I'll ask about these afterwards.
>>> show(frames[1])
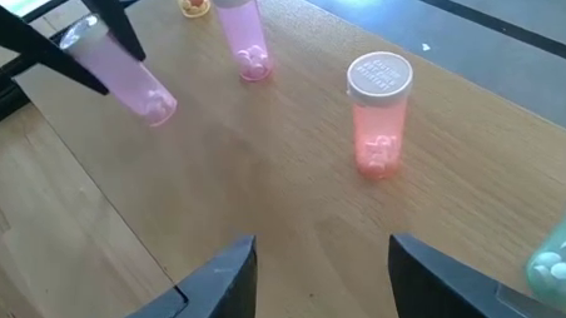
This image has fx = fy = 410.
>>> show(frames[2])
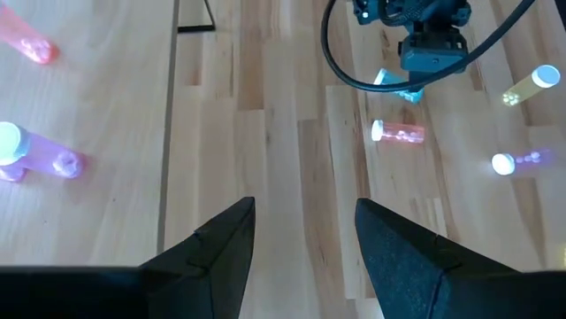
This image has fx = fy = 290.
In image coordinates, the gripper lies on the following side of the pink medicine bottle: right.
